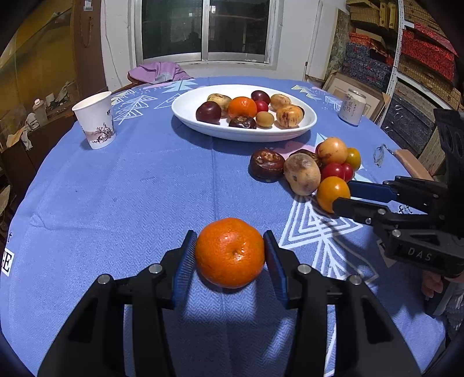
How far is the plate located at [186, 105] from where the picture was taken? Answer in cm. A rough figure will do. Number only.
30
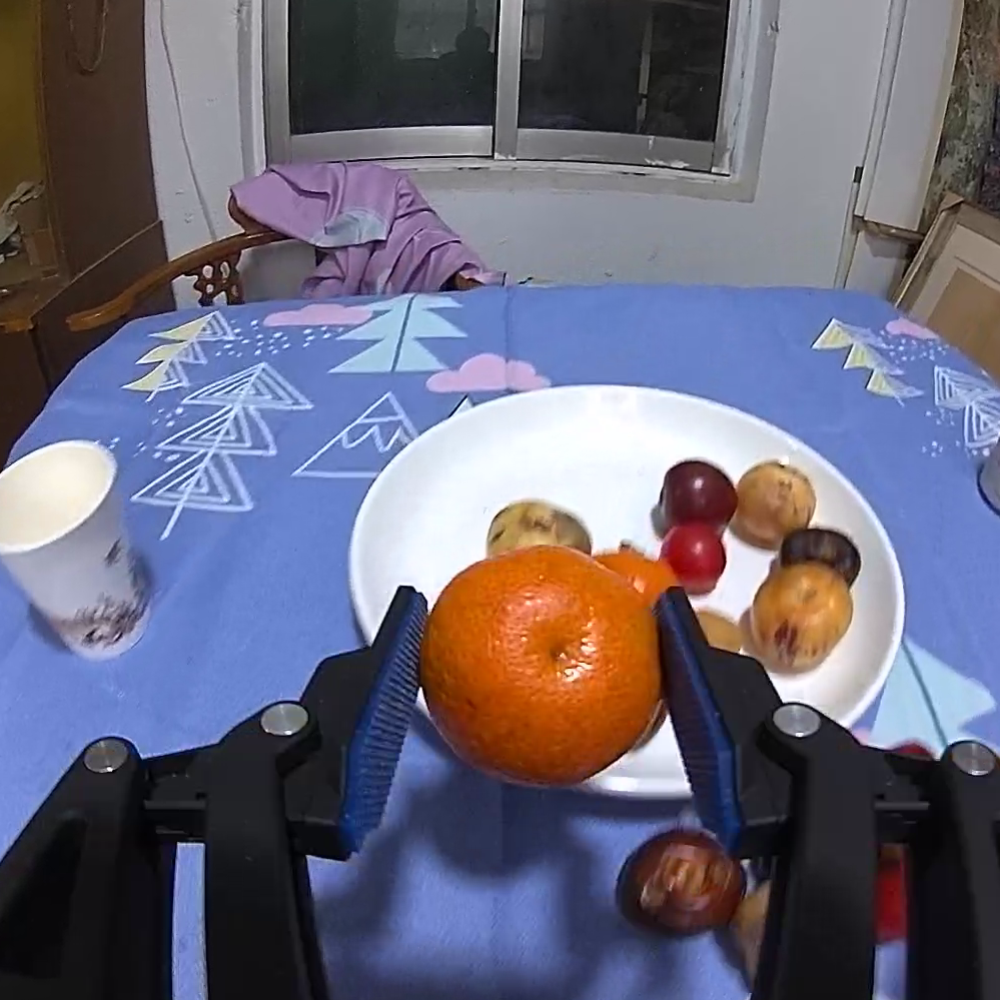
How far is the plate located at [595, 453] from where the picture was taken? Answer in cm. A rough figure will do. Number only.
36
